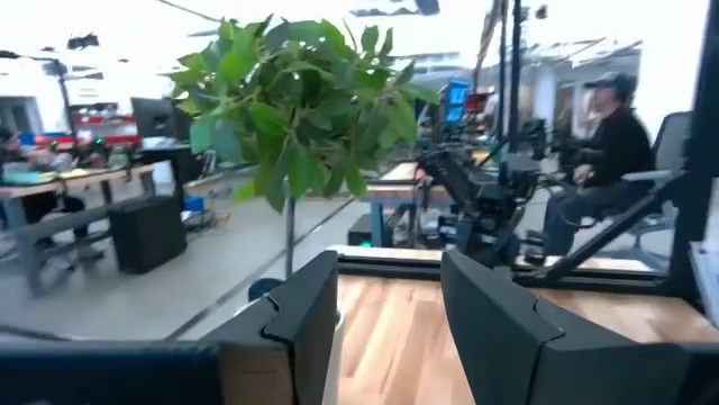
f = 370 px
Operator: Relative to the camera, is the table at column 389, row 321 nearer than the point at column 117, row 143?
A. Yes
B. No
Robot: A
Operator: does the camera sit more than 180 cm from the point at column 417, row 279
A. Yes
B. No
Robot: B
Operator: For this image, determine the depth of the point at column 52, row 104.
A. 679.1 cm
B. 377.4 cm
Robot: B
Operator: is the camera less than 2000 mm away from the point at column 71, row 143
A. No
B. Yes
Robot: A
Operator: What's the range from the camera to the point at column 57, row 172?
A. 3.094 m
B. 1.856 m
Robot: A
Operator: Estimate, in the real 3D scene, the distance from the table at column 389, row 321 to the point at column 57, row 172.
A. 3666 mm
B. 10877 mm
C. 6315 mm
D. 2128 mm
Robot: A
